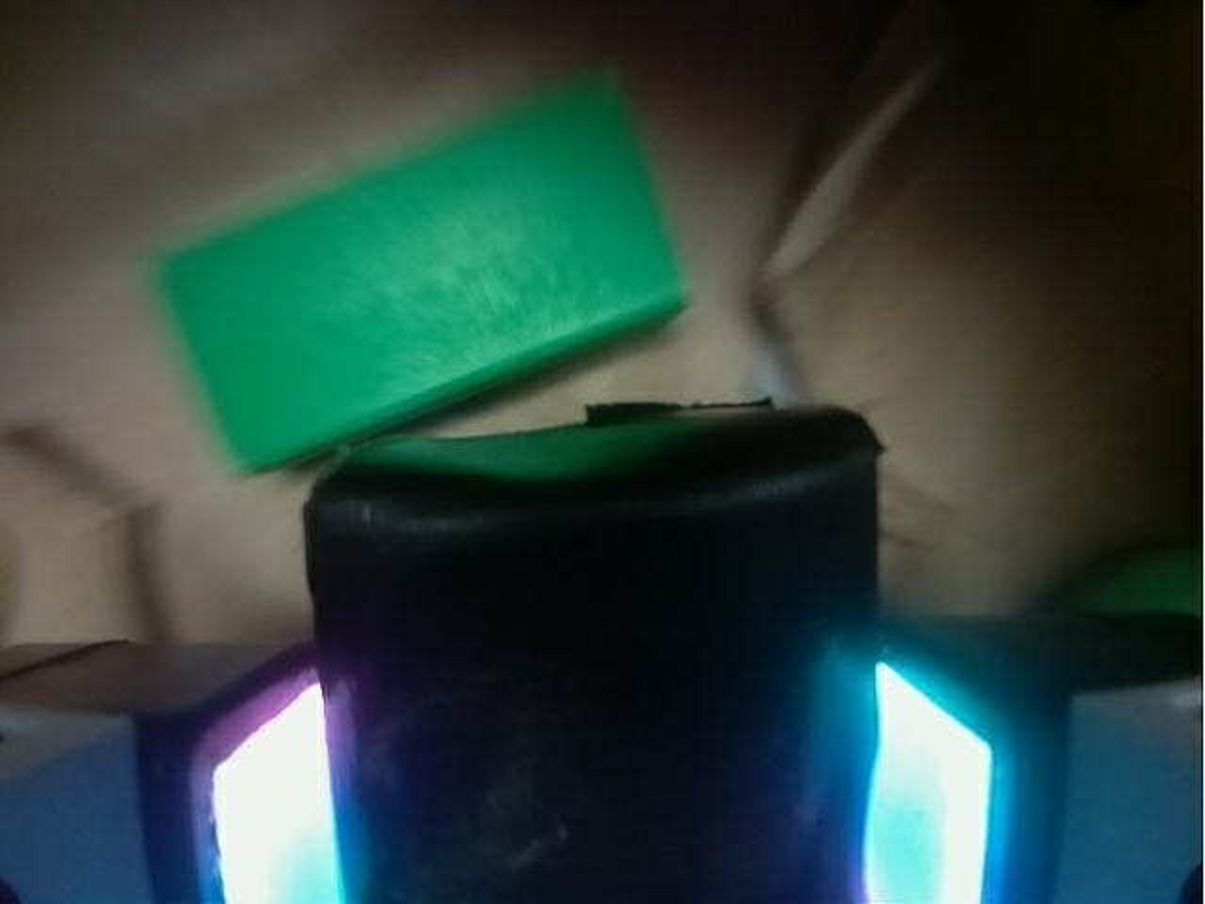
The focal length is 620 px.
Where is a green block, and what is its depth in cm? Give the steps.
Position in the image: (475, 262)
Edges: (194, 369), (653, 188)
Apparent size = √((653 - 194)² + (369 - 188)²) = 493 px
True size ≈ 5.9 cm
Depth = focal length · true size / apparent size = 620 · 5.9 / 493 = 7.4 cm
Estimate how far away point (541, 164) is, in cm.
7.2
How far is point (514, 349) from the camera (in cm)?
7.4
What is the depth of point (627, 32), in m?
0.08
